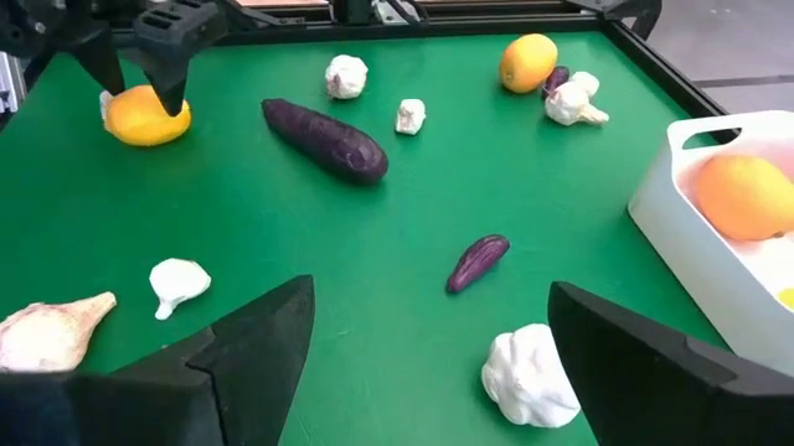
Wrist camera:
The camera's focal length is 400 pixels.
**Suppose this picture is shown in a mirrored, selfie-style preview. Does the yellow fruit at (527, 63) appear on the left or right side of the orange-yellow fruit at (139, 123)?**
left

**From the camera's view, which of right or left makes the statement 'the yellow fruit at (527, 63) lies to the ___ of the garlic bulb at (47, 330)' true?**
right

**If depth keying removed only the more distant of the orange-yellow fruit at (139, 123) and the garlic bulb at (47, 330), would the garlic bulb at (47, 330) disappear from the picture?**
no

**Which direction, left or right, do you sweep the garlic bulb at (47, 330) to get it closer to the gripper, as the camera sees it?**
right

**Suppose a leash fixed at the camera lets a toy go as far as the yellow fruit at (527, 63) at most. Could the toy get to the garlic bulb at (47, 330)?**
yes

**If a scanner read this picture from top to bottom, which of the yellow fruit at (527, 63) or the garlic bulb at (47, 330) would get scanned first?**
the yellow fruit

